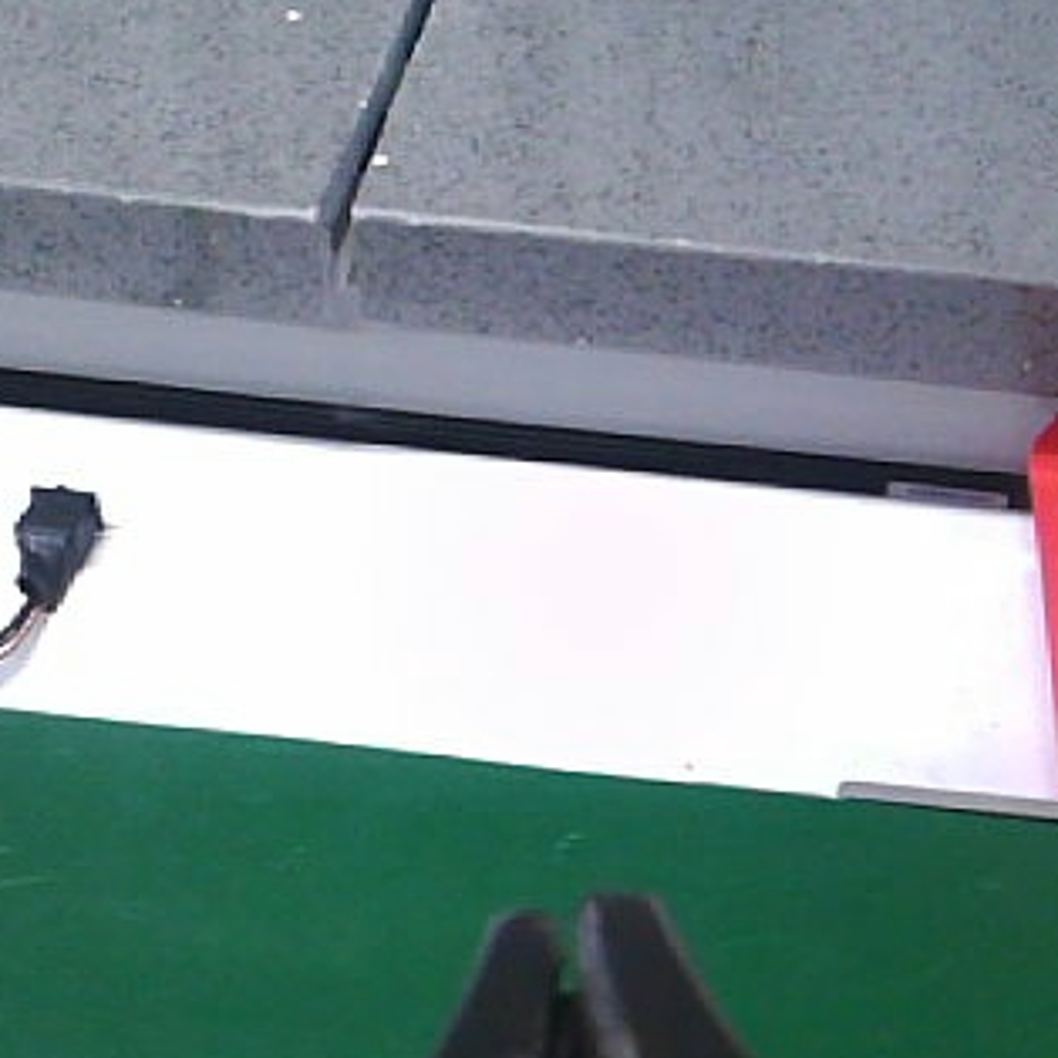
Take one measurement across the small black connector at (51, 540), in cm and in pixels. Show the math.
Physical span ≈ 3.4 cm
Edges: (25, 594), (75, 494)
Span in pixels = √((75 − 25)² + (594 − 494)²) = 112 px
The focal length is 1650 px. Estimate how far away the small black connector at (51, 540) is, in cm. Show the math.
Depth = focal length × physical span ÷ span in pixels = 1650 × 3.4 ÷ 112 = 50.1 cm
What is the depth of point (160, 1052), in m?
0.318
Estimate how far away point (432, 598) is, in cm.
49.2
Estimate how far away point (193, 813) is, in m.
0.353
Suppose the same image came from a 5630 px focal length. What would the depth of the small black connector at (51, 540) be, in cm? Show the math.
Depth = focal length × physical span ÷ span in pixels = 5630 × 3.4 ÷ 112 = 170.9 cm
